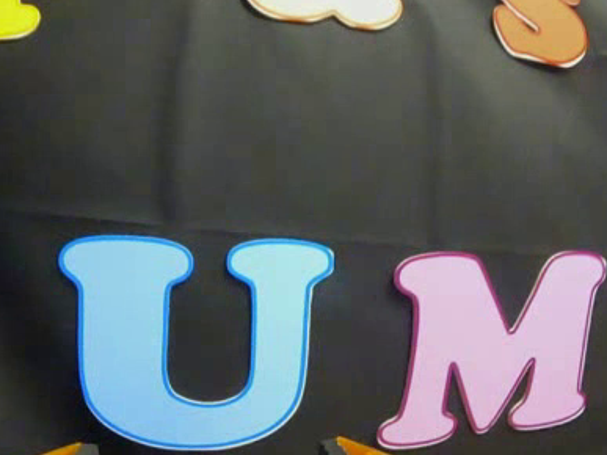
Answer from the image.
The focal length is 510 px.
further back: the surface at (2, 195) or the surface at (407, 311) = surface at (407, 311)
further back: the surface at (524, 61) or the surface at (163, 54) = surface at (524, 61)
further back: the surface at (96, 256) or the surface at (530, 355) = surface at (530, 355)
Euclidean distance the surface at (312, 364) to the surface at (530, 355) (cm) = 32.3
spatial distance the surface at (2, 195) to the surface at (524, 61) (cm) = 78.5
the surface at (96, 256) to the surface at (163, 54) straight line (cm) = 30.4
